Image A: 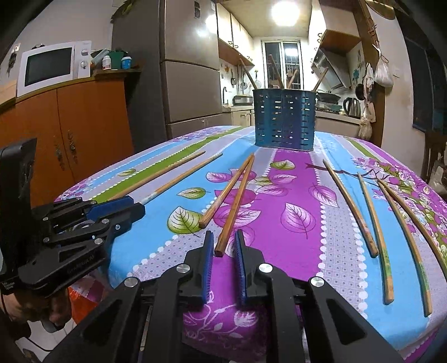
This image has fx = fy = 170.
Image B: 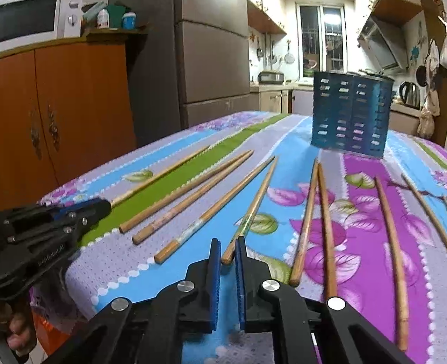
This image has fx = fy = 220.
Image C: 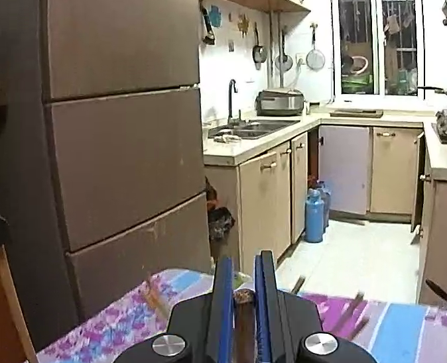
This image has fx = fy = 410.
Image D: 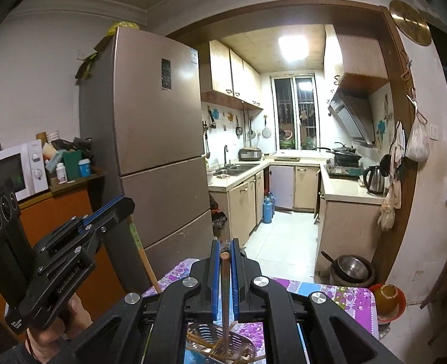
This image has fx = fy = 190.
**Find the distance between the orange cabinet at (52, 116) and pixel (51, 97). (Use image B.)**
It comes to 68 millimetres.

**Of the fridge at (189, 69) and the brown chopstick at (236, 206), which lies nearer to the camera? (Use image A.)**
The brown chopstick.

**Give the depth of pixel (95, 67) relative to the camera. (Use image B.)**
Pixel (95, 67) sits about 634 millimetres away.

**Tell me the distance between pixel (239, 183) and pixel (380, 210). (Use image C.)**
It's about 1608 millimetres.

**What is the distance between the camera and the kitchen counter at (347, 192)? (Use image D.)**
1202 millimetres.

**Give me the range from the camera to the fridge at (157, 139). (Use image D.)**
Looks like 816 millimetres.

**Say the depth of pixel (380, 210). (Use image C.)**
Maybe 2901 millimetres.

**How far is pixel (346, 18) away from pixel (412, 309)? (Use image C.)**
I get 3045 millimetres.

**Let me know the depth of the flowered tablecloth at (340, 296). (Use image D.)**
The flowered tablecloth at (340, 296) sits about 440 millimetres away.

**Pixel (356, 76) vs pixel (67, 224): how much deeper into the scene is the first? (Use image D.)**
Roughly 803 millimetres.

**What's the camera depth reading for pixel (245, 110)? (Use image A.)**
1946 millimetres from the camera.

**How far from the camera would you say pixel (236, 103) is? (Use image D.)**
Estimated at 2414 millimetres.

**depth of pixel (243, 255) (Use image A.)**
About 88 millimetres.

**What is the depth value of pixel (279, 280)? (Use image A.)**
I'd say 62 millimetres.

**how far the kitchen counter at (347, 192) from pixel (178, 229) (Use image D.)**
About 1210 millimetres.

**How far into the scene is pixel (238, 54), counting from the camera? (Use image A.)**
2014 millimetres.

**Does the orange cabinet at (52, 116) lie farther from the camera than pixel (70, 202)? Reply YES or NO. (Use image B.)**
YES

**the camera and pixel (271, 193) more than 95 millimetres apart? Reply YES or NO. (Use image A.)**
YES

